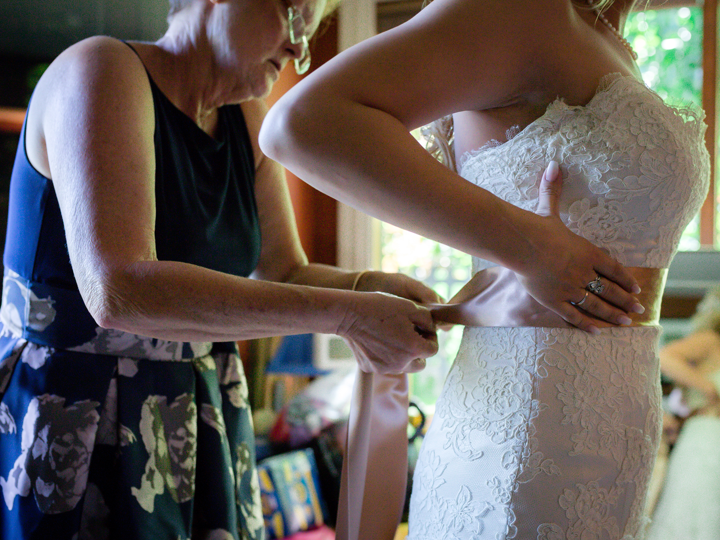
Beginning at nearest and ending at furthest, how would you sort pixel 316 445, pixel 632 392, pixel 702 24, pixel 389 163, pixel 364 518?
pixel 389 163 → pixel 632 392 → pixel 364 518 → pixel 316 445 → pixel 702 24

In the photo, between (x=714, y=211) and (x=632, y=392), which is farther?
(x=714, y=211)

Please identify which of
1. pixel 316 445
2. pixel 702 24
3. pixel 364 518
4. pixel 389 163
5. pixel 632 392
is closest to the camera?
pixel 389 163

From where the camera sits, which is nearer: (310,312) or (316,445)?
(310,312)

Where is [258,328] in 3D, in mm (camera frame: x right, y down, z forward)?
(-134, 78, 743)

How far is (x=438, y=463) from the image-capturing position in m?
0.80

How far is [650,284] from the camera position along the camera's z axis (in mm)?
793

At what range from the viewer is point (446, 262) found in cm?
407

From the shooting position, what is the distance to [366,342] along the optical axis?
2.62 ft

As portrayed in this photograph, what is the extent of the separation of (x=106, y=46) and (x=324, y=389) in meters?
2.68

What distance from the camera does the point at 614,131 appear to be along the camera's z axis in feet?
2.45

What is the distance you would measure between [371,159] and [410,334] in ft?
0.89

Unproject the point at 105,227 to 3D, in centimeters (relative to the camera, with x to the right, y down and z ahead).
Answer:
(-31, -5, 68)

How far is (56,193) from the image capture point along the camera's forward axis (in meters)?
0.76

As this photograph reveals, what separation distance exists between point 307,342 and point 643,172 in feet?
9.33

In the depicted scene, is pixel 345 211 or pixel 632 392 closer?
pixel 632 392

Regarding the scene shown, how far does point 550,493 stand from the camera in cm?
71

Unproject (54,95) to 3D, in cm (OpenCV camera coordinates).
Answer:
(-43, -24, 79)

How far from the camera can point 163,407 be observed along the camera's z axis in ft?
2.95

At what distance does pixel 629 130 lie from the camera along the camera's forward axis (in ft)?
2.46

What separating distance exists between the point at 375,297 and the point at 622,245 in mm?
341

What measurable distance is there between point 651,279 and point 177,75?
838 mm

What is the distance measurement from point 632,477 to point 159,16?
215cm
